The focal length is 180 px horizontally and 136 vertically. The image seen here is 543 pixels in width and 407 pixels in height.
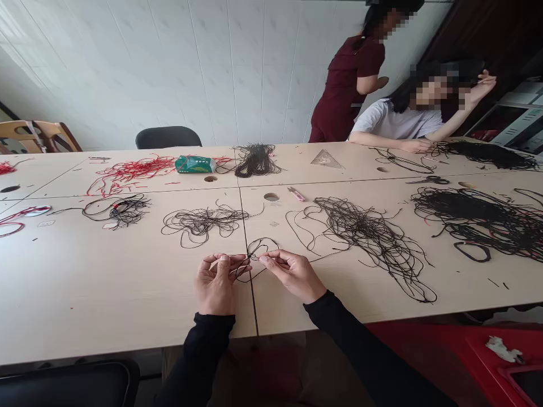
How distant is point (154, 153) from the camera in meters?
0.846

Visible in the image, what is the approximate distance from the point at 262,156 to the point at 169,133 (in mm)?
873

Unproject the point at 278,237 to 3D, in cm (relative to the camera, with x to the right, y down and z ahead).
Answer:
(1.5, 11.0, 44.2)

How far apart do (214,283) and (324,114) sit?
163.1cm

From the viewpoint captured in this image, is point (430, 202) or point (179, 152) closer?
point (430, 202)

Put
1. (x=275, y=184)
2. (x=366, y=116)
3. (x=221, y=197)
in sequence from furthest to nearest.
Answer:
1. (x=366, y=116)
2. (x=275, y=184)
3. (x=221, y=197)

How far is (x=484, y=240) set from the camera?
19.36 inches

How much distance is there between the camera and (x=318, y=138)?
1.673 metres

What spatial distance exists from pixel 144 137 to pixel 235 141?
961 millimetres

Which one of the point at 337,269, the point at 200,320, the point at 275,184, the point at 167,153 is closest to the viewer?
the point at 200,320

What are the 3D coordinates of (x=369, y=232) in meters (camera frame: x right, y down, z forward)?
(0.242, 0.098, 0.476)

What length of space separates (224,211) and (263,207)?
12.0 centimetres

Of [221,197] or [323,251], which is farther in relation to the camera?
[221,197]

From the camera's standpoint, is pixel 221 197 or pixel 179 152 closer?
pixel 221 197

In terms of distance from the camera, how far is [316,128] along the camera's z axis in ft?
5.257

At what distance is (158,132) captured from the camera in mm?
1205

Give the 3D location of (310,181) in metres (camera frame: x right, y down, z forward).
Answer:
(0.138, -0.109, 0.680)

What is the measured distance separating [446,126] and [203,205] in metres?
1.361

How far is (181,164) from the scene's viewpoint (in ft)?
2.158

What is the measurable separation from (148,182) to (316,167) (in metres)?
0.676

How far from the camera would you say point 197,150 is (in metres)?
0.930

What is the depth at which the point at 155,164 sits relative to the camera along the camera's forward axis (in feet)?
2.451

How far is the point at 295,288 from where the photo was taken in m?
0.288
